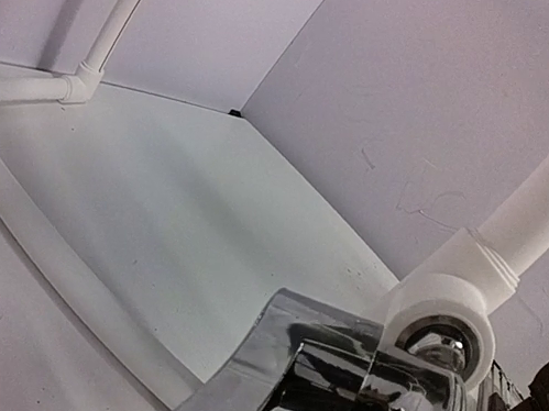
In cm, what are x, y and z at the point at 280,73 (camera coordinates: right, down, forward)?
(1.6, -29.4, 79.9)

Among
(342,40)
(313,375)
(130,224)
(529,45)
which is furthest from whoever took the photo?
(342,40)

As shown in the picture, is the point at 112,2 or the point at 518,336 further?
the point at 518,336

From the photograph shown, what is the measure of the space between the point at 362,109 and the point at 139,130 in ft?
1.438

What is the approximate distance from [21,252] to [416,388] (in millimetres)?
237

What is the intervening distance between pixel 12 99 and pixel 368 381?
39.8 cm

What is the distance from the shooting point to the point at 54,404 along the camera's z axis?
0.150 metres

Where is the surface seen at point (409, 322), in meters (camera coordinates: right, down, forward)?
(0.042, 0.035, 0.106)

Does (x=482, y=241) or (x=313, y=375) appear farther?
(x=482, y=241)

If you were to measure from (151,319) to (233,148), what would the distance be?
1.332ft

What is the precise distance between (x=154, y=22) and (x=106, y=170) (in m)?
0.322

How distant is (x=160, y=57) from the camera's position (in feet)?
1.934

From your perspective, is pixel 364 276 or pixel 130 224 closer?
pixel 130 224

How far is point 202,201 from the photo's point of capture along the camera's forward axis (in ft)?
1.362

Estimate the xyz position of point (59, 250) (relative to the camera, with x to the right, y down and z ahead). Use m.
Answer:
(-0.131, 0.027, 0.203)

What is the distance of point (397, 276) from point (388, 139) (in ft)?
0.841

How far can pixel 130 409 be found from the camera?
178 mm

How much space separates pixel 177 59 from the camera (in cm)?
61.8

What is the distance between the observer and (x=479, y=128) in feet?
1.947

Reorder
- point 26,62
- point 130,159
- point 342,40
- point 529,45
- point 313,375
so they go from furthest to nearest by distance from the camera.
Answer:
point 342,40 > point 529,45 > point 26,62 > point 130,159 > point 313,375

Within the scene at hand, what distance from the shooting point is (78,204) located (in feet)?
0.911

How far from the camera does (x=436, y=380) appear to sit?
0.082 m

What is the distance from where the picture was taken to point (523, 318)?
0.547m
